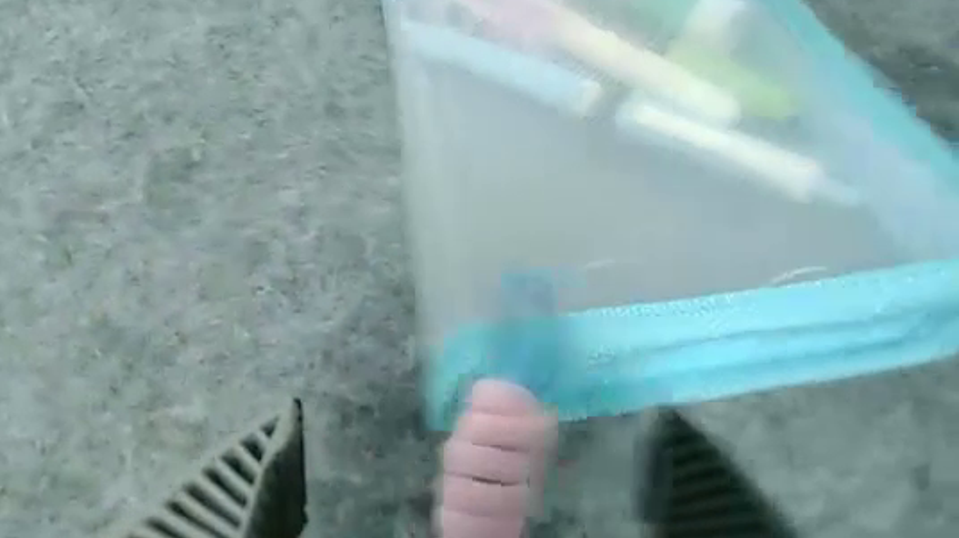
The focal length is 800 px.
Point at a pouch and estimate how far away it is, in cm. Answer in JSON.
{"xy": [602, 226], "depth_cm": 20.5}
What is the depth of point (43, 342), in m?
0.211
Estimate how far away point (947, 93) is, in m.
0.215
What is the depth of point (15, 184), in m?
0.233
